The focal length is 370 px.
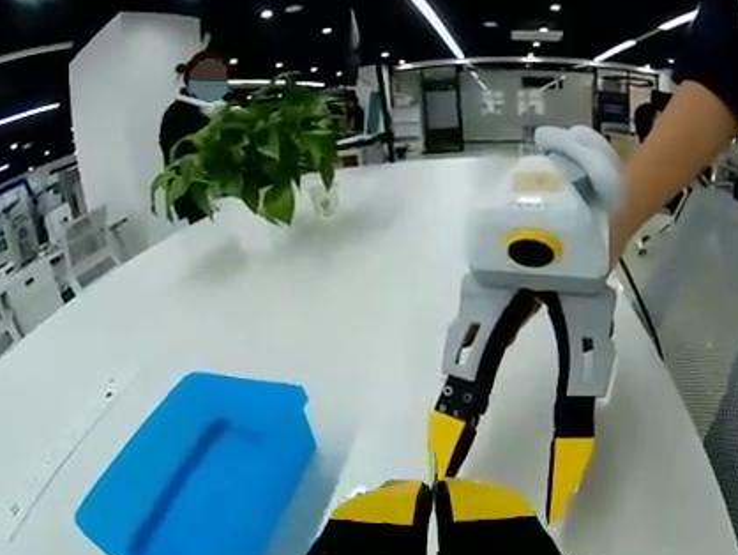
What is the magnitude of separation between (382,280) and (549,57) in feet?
19.94

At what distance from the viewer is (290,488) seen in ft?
0.71

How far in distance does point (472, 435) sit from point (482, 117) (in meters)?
5.83

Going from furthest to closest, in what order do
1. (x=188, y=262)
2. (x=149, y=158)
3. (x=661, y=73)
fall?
(x=661, y=73) > (x=149, y=158) > (x=188, y=262)

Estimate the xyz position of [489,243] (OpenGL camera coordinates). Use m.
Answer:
(0.057, 0.017, -0.171)

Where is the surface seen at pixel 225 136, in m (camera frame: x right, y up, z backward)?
(-0.271, 0.259, -0.618)

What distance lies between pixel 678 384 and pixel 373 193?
97.3 centimetres

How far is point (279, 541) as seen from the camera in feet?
0.61

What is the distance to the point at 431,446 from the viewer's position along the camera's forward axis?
18.5 cm

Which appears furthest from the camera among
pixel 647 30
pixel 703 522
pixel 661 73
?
pixel 661 73

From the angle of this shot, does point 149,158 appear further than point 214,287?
Yes

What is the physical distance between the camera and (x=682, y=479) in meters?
0.15

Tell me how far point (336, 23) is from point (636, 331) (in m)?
5.15

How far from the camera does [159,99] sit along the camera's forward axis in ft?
8.70

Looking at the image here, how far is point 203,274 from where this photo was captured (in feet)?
2.26

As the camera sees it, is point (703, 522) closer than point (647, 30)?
Yes

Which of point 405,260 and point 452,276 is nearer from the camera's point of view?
point 452,276

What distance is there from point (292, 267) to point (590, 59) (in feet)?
20.76

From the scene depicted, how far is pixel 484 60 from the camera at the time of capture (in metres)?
4.88

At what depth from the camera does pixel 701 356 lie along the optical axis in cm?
23.0

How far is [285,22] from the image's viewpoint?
3.75 m

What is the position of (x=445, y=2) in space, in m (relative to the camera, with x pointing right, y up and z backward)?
(0.790, 3.545, -3.746)

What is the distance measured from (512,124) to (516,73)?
86.4 centimetres
